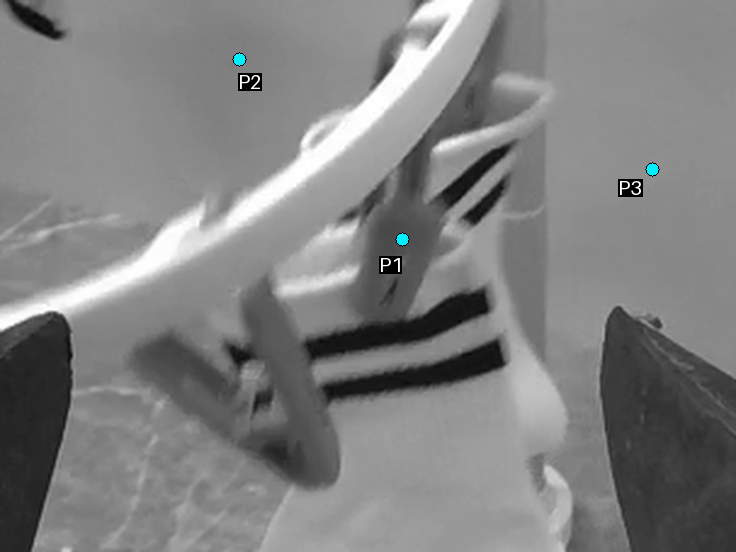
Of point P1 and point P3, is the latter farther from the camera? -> Yes.
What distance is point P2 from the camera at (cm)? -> Its depth is about 65.7 cm.
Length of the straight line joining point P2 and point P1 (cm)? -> Roughly 46.0 cm in a straight line.
